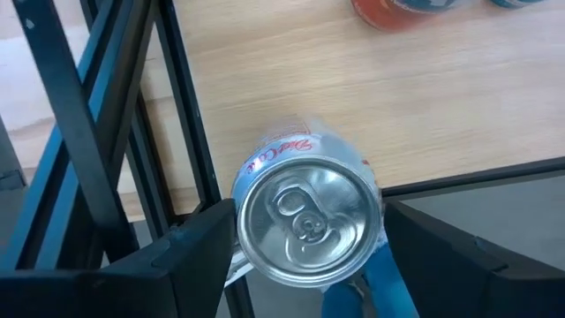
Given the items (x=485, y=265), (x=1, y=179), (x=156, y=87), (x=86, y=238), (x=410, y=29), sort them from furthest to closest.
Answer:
(x=1, y=179) > (x=156, y=87) > (x=410, y=29) > (x=86, y=238) > (x=485, y=265)

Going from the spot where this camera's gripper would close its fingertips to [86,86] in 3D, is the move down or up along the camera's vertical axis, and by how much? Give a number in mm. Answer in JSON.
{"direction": "up", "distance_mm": 53}

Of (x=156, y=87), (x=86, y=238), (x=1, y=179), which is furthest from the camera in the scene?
(x=1, y=179)

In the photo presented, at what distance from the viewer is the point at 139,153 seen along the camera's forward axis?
0.260m

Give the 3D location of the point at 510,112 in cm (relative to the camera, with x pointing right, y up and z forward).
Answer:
(17.4, 3.8, 21.8)

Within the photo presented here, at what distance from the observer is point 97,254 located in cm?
10.0

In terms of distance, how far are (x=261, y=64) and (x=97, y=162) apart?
14.5cm

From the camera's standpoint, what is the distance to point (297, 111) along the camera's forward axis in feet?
0.719

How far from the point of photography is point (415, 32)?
204mm

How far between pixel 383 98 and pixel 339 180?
0.455ft

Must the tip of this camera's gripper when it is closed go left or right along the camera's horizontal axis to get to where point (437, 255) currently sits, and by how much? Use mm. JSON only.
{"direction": "right", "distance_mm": 30}

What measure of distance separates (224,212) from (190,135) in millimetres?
174

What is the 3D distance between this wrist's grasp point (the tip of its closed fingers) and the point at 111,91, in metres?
0.103

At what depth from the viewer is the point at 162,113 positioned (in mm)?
262

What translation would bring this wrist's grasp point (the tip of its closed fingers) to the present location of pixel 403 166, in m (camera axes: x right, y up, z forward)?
(0.085, 0.015, 0.120)

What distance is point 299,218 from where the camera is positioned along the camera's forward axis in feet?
0.343

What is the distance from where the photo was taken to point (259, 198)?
0.103 meters

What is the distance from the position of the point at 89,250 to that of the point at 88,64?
0.089m

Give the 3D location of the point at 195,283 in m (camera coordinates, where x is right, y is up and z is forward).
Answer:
(-0.022, -0.029, 0.068)

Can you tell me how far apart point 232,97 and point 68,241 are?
149mm

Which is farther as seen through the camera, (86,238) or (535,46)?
(535,46)

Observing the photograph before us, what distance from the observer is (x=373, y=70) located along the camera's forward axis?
211 mm

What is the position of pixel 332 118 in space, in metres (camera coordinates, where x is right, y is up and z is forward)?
(0.036, 0.033, 0.220)

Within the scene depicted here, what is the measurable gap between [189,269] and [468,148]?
0.235m

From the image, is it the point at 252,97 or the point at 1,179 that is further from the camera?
the point at 1,179

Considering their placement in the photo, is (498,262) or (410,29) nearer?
(498,262)

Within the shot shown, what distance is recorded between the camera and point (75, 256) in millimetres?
92
